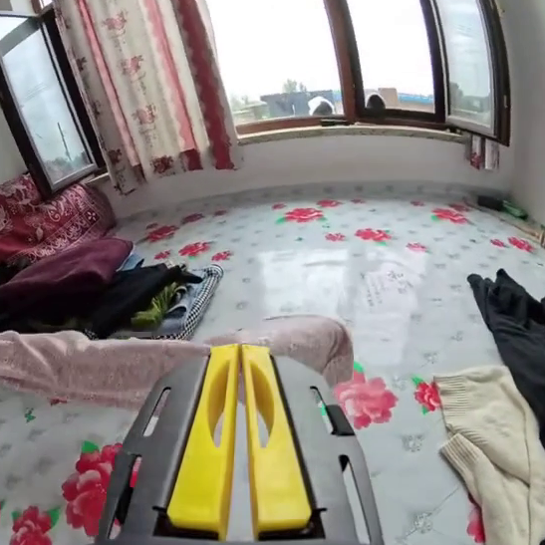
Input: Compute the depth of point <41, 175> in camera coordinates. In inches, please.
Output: Roughly 48.0 in.
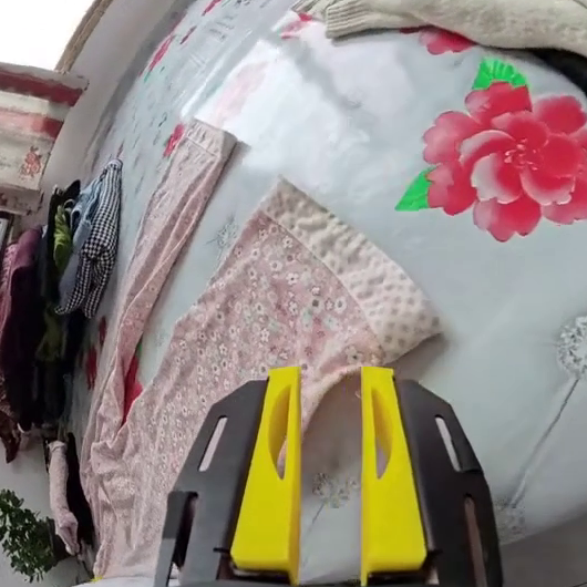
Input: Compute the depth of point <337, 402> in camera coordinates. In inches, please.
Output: Roughly 7.9 in.
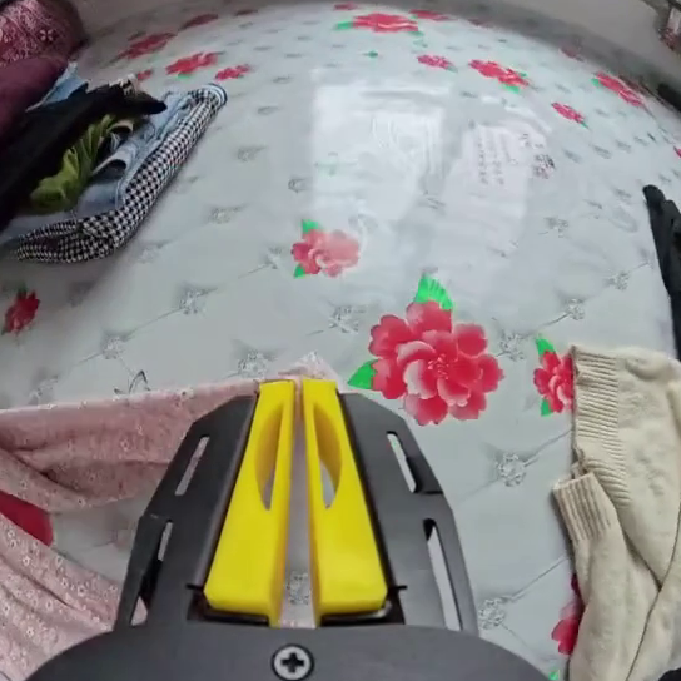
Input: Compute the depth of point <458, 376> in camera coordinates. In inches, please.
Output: Roughly 13.6 in.
